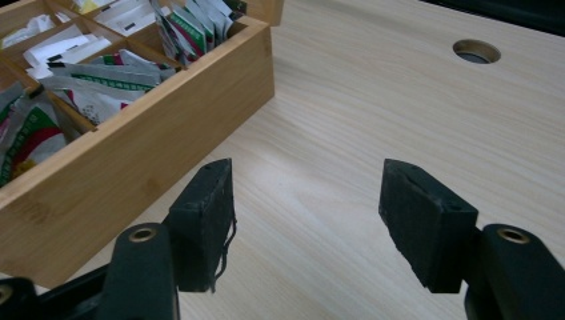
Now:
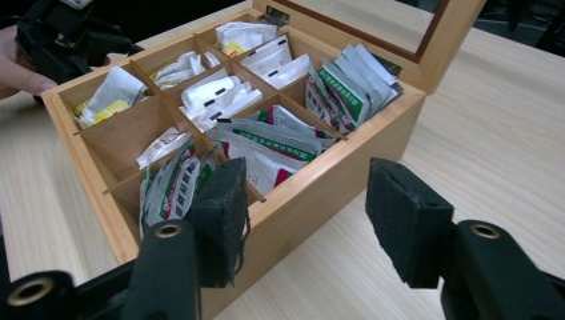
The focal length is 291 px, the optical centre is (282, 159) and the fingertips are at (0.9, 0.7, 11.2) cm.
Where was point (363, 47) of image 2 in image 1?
out of view
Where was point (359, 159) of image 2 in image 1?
[207, 88]
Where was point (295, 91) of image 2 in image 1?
[147, 38]
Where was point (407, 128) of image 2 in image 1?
[261, 62]
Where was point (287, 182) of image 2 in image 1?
[122, 111]
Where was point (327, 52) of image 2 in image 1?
[180, 0]
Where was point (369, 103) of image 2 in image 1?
[206, 33]
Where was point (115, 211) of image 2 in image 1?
out of view
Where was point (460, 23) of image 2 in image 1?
out of view
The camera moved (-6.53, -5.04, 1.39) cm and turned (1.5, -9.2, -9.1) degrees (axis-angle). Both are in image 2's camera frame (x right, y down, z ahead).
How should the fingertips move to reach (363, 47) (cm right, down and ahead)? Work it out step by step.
Match in image 1: out of view, so can't triangulate
Estimated depth ≈ 23.8 cm
Right of the camera ≈ 6.7 cm
Down from the camera ≈ -9.3 cm
Offset = (right, down, depth) - fingertips = (6.7, -9.3, 23.8) - (0.9, 0.7, 11.2) = (5.8, -10.0, 12.6) cm
Is that point where the fingertips would close? no
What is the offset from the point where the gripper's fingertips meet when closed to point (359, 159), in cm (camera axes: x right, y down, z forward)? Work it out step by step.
Match in image 1: (207, 88)
Lens distortion: small
Corrected for the turn = (207, 88) rotated by (-1.5, 9.2, 9.1) degrees = (266, 91)
Shift in x = 266 - 359 = -93 px
Pixels from centre = 266 - 282 = -16 px
Depth = (focal length * move right - pixels from centre * move ahead) / shift = (291 * (-6.53) - (-16) * 1.39) / (-93) = (-1900.23 - (-22.24)) / (-93) = -1877.99 / (-93) = 20.2 cm
Right of the camera = (x - centre x) * depth / focal length = (359 - 282) * 20.2 / 291 = 5.3 cm
Down from the camera = (y - centre y) * depth / focal length = (159 - 159) * 20.2 / 291 = 0.0 cm
Offset = (right, down, depth) - fingertips = (5.3, 0.0, 20.2) - (0.9, 0.7, 11.2) = (4.4, -0.7, 9.0) cm
Is that point where the fingertips would close? no
